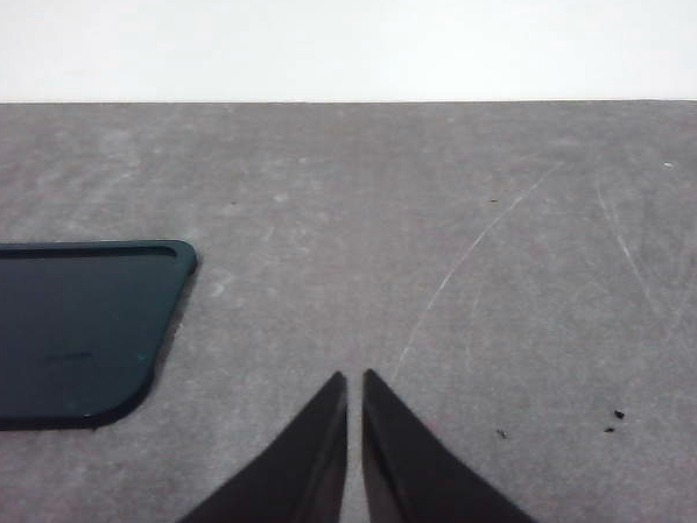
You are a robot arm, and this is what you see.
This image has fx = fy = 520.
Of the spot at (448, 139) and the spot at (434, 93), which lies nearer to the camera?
The closer one is the spot at (448, 139).
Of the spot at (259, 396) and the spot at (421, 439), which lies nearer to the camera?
The closer one is the spot at (421, 439).
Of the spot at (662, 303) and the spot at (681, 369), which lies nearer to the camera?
The closer one is the spot at (681, 369).
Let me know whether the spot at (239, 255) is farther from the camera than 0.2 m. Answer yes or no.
Yes.
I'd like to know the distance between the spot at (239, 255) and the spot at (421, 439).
approx 0.312 m
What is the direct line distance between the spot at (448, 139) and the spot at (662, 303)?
0.314 m or so.
